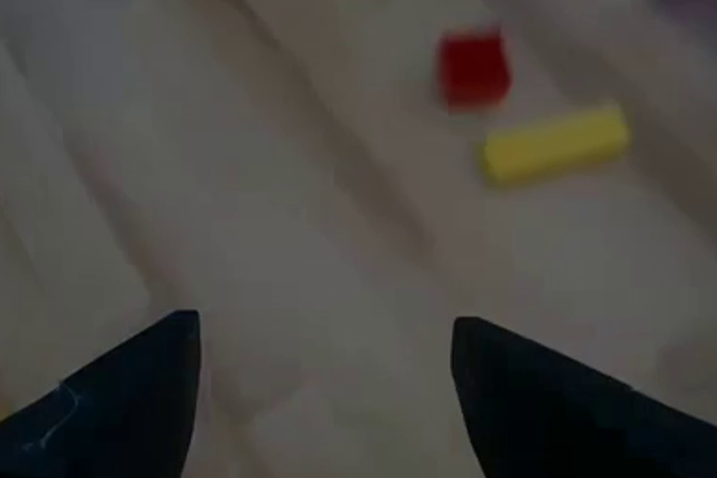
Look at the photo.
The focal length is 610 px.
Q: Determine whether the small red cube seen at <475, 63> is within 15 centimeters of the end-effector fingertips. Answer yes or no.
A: no
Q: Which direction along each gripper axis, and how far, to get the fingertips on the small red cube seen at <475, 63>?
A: right by 9.3 centimeters, up by 2.7 centimeters and forward by 23.3 centimeters
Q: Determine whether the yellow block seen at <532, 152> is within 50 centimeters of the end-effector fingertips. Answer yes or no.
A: yes
